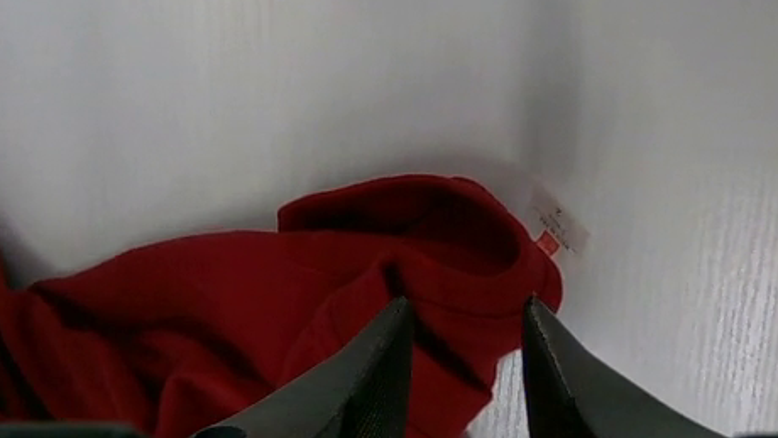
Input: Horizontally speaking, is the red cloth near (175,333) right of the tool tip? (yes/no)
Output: no
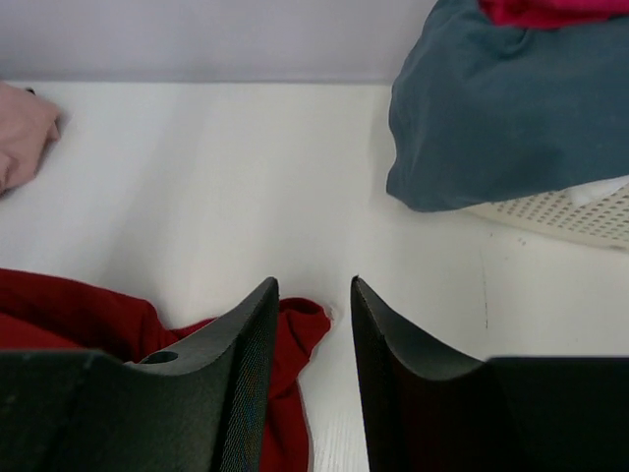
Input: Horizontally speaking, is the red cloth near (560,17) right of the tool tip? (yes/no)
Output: yes
